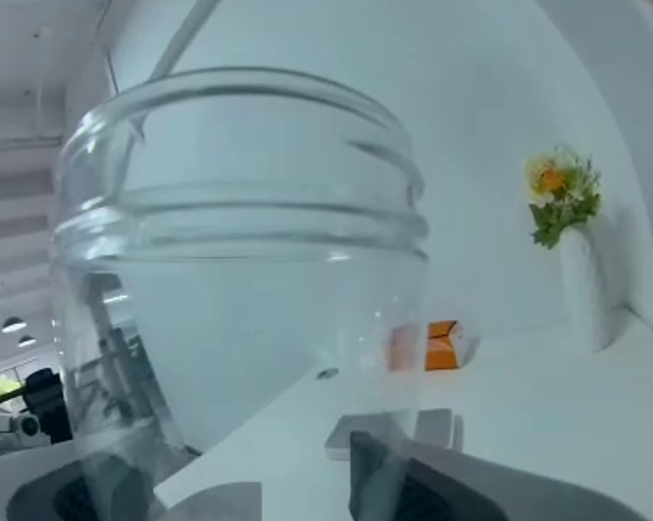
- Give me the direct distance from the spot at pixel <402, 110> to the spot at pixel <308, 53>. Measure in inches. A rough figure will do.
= 13
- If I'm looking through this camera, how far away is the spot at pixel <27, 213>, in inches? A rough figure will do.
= 87
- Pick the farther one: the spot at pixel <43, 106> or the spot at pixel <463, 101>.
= spot at pixel <43, 106>
